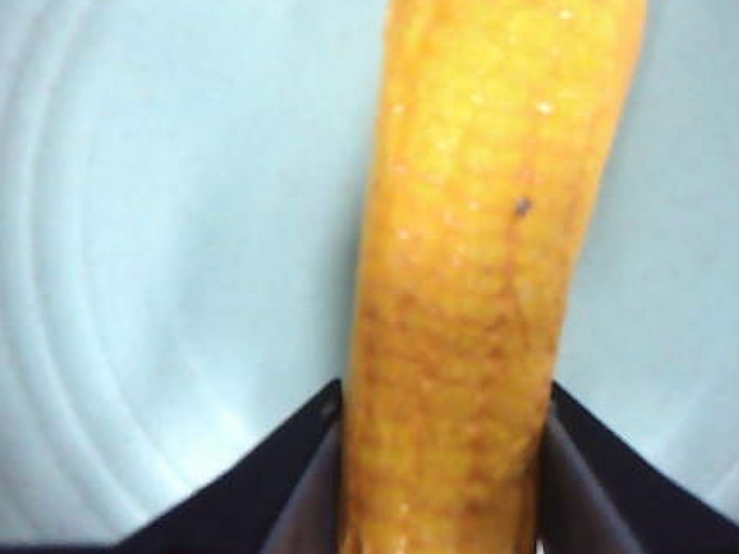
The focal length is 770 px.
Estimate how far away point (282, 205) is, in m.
0.145
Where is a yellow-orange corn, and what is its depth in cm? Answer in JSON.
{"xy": [516, 16], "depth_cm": 9.9}
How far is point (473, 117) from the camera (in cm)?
9.9
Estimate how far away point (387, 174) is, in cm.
10.5
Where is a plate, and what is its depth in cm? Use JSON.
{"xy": [129, 30], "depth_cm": 13.9}
